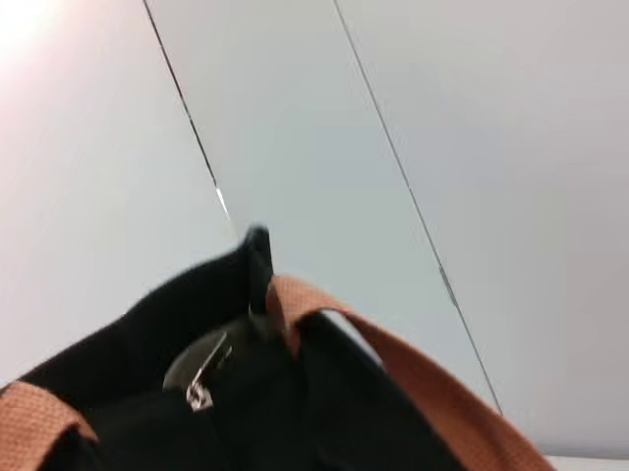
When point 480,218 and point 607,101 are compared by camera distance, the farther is point 480,218.
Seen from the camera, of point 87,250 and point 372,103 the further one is point 87,250.
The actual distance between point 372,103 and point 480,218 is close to 17.6 centimeters.
